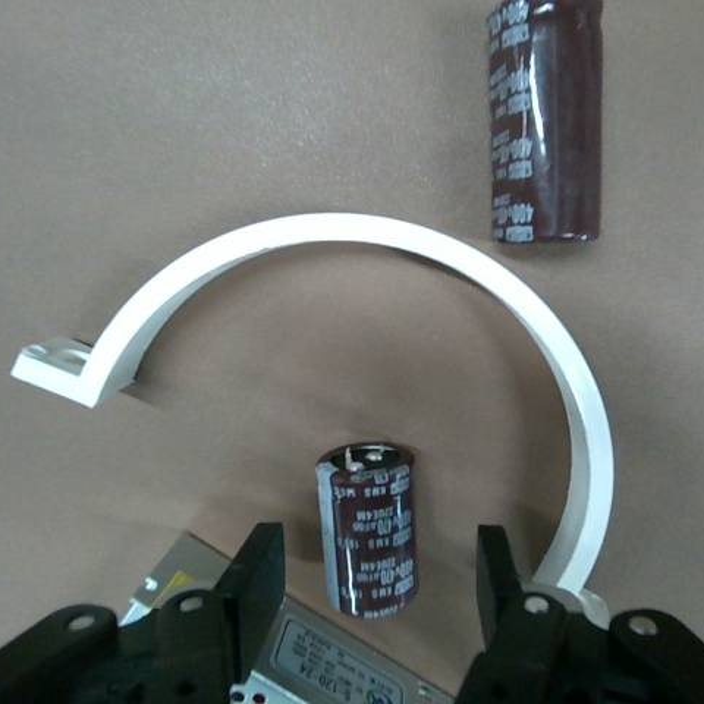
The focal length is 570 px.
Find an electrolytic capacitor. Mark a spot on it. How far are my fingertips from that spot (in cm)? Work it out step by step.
Where the fingertips would meet: pixel (378, 573), depth ≈ 16.4 cm
Electrolytic capacitor: pixel (365, 480), depth ≈ 16.4 cm
Ahead = object depth - fingertip depth = 16.4 - 16.4 = 0.0 cm
Right of the fingertips ≈ -0.4 cm
Down from the fingertips ≈ -2.7 cm
Straight-line distance = √(ahead² + right² + down²) = √(0.0² + (-0.4)² + (-2.7)²) = 2.7 cm
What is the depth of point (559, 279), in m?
0.178
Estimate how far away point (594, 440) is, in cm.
16.3
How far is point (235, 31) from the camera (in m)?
0.164
